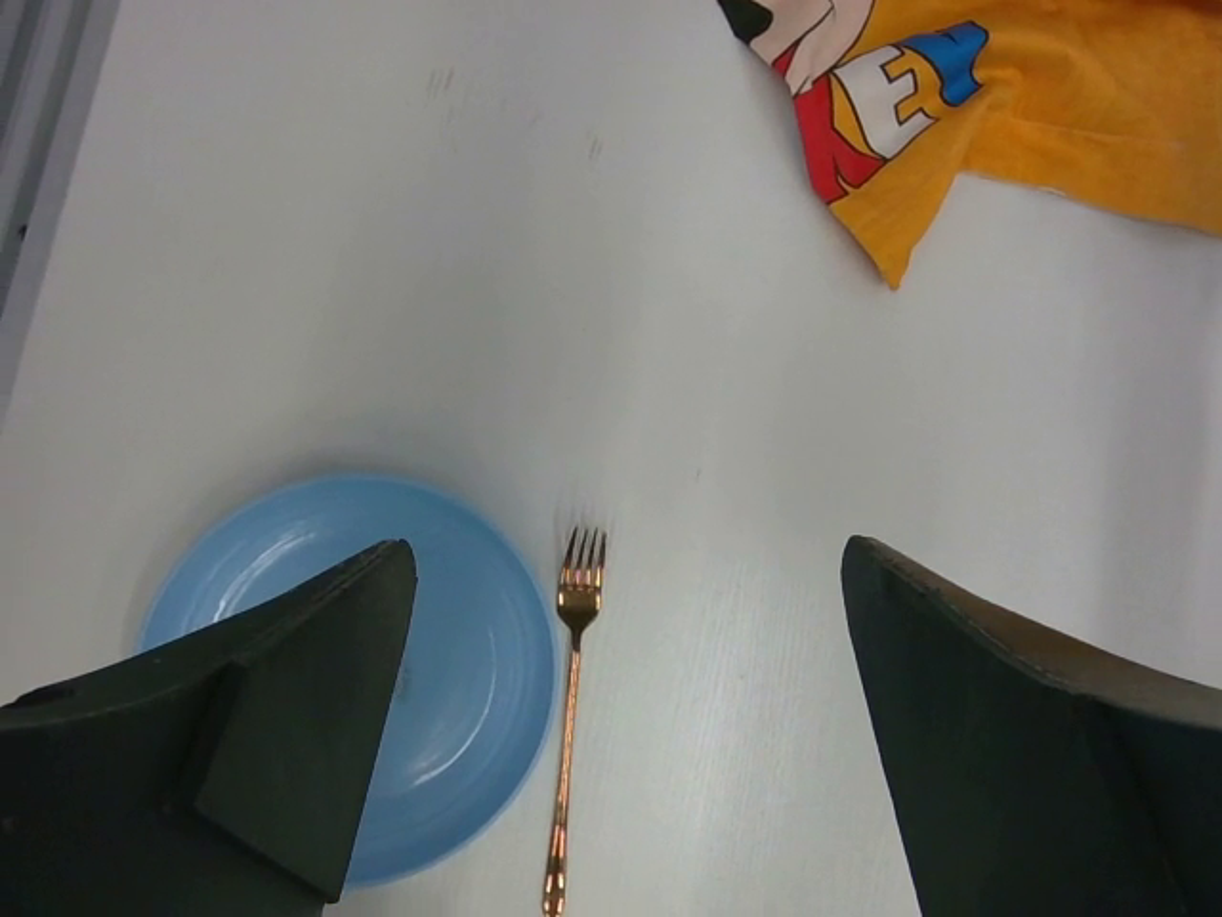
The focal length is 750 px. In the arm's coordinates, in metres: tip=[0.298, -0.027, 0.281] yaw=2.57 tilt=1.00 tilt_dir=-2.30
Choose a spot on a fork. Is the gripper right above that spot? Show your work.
Fork: at (579, 591)
Spot straight below the gripper: (518, 547)
Offset right in the picture ≈ 0.034 m
Offset up in the picture ≈ -0.023 m
Picture right, in the arm's axes = (cos(yaw), sin(yaw)) = (cos(2.57), sin(2.57)) = (-0.841, 0.541)
Picture up, in the arm's axes = (-sin(yaw), cos(yaw)) = (-0.541, -0.841)
Move = offset right × picture right + offset up × picture up = 0.034 × (-0.841, 0.541) + (-0.023) × (-0.541, -0.841) = (-0.016, 0.038) m
New position = tip + move = (0.298, -0.027) + (-0.016, 0.038) = (0.282, 0.011) m
Length of the move = √((-0.016)² + 0.038²) = 0.041 m
Lined up (within 0.02 m)? 0.041 ≥ 0.02, so no
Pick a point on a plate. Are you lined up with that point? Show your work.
Plate: at (472, 705)
Spot straight below the gripper: (518, 547)
Offset right in the picture ≈ -0.022 m
Offset up in the picture ≈ -0.083 m
Picture right, in the arm's axes = (cos(yaw), sin(yaw)) = (cos(2.57), sin(2.57)) = (-0.841, 0.541)
Picture up, in the arm's axes = (-sin(yaw), cos(yaw)) = (-0.541, -0.841)
Move = offset right × picture right + offset up × picture up = -0.022 × (-0.841, 0.541) + (-0.083) × (-0.541, -0.841) = (0.063, 0.058) m
New position = tip + move = (0.298, -0.027) + (0.063, 0.058) = (0.361, 0.031) m
Length of the move = √(0.063² + 0.058²) = 0.086 m
Lined up (within 0.02 m)? 0.086 ≥ 0.02, so no
